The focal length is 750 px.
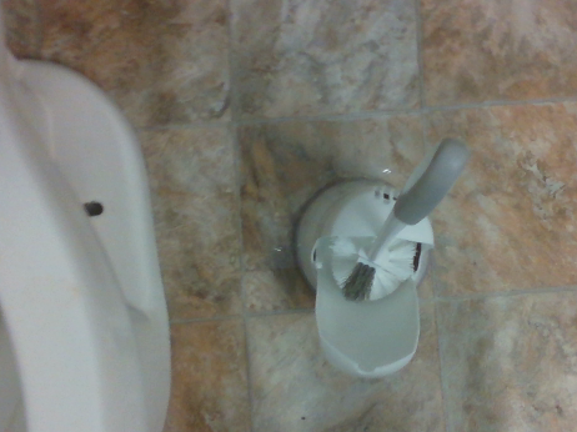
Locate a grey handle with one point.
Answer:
(417, 202)

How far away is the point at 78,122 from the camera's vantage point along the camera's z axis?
76.2 centimetres

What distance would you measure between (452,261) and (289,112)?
0.751 ft

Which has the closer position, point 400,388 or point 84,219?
point 84,219

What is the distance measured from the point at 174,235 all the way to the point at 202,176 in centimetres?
6.7

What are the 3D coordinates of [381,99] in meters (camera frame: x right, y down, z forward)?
(0.097, -0.121, 0.787)

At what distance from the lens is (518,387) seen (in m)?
0.775

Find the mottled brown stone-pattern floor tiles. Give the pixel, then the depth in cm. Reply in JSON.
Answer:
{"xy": [523, 76], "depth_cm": 79.0}

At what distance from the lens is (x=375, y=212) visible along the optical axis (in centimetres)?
62.3

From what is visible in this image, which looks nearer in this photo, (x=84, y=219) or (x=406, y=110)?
(x=84, y=219)

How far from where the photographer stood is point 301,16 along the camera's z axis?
79.0cm

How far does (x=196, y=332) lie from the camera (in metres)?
0.772

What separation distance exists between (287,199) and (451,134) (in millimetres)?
183

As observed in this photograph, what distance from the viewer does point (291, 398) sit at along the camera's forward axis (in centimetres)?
77.1

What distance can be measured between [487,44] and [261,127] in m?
0.251

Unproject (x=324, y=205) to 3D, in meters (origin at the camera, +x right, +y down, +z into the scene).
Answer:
(0.034, -0.010, 0.731)

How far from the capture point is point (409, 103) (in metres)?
0.787

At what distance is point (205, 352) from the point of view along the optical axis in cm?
77.2
